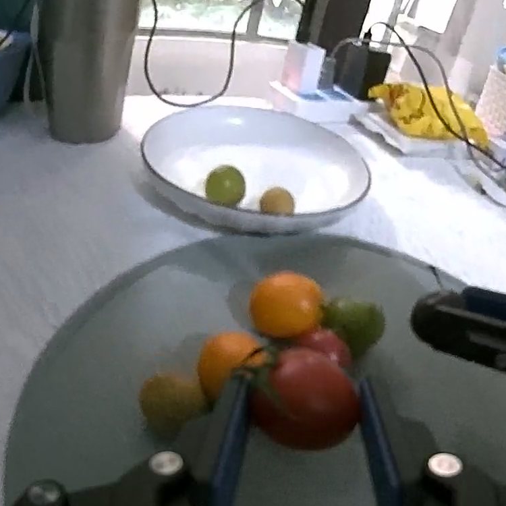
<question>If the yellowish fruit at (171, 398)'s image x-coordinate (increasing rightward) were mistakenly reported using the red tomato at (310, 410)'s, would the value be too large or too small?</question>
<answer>too large</answer>
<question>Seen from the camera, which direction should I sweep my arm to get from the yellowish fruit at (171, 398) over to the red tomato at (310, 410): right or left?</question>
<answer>right</answer>
